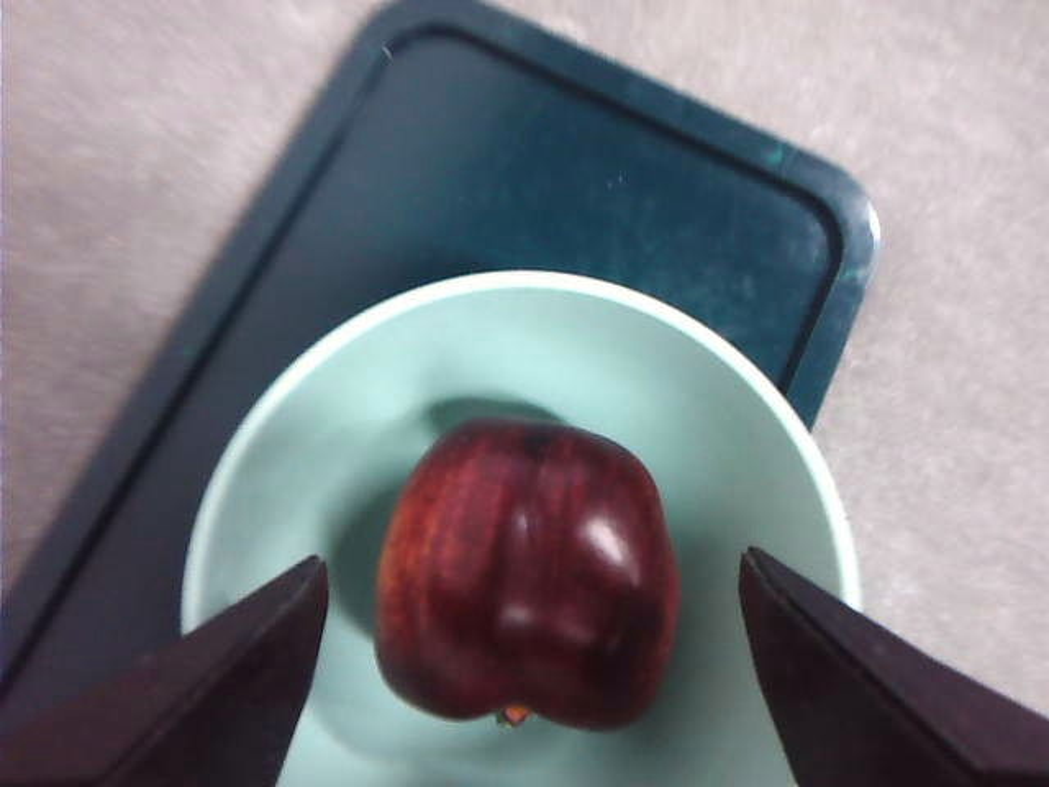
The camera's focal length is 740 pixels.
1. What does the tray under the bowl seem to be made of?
The tray seems to be made of plastic.
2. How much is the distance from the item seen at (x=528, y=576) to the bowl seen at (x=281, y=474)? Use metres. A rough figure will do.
About 0.06m apart.
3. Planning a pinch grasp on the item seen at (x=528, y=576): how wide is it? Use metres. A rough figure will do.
About 0.06m across.
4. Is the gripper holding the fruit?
No, the gripper's jaws are open on either side of the fruit, with gaps between them and it.
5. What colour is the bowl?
The bowl is a pale mint green.
